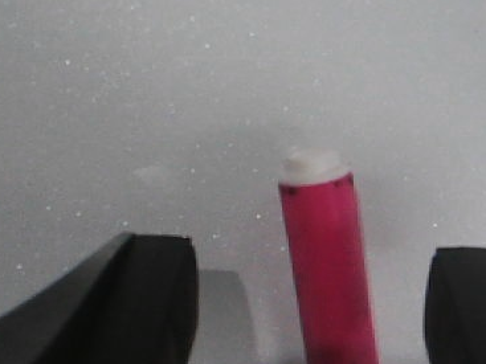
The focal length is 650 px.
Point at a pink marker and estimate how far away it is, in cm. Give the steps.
Position in the image: (317, 184)
Edge pixels: (302, 325), (371, 314)
Apparent size = sqrt((371 - 302)^2 + (325 - 314)^2) = 70 px
Actual size ≈ 1.5 cm
Distance = focal length * actual size / apparent size = 650 * 1.5 / 70 = 13.9 cm
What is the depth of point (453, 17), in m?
0.146
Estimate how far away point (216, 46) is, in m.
0.143
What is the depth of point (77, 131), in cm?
14.2
